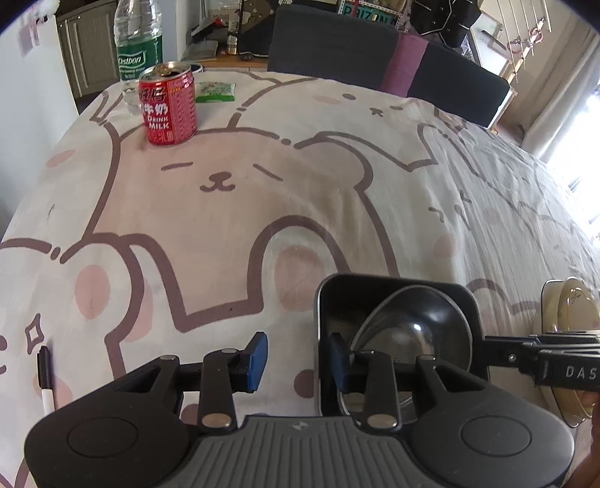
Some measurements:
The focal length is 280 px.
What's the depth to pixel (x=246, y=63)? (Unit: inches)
59.5
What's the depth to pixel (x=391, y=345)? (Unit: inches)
7.9
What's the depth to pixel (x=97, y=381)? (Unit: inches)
6.4
